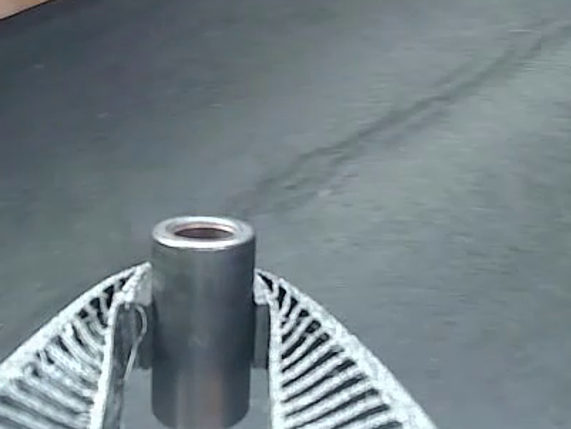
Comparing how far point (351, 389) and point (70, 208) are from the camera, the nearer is point (351, 389).
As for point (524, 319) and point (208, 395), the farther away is point (524, 319).
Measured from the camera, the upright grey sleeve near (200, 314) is 11.5 cm away.
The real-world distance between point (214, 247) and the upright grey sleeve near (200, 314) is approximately 1.2 cm.
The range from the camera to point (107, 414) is 9.1 cm.
